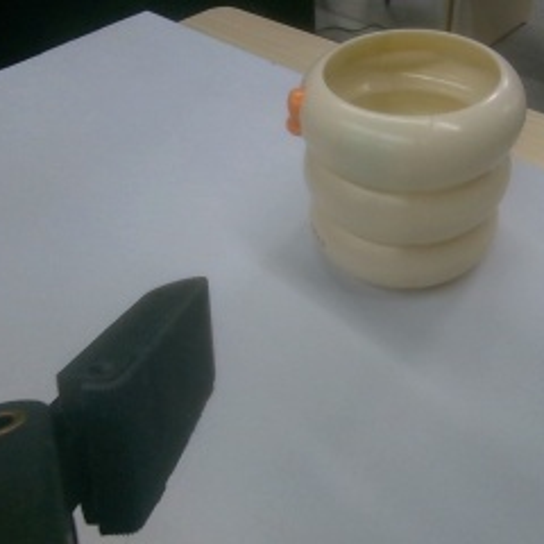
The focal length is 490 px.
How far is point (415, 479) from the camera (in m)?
0.205
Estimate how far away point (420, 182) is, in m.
0.206
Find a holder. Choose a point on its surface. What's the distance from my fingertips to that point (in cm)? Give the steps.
Where the fingertips would meet: pixel (382, 300), depth ~ 11.2 cm
Holder: pixel (413, 155), depth ~ 19.8 cm
Forward = object depth - fingertip depth = 19.8 - 11.2 = 8.6 cm
Right of the fingertips ~ 1.9 cm
Down from the fingertips ~ -5.3 cm
Distance = sqrt(forward**2 + right**2 + down**2) = sqrt(8.6**2 + 1.9**2 + (-5.3)**2) = 10.3 cm
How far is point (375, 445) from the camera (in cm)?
21.5
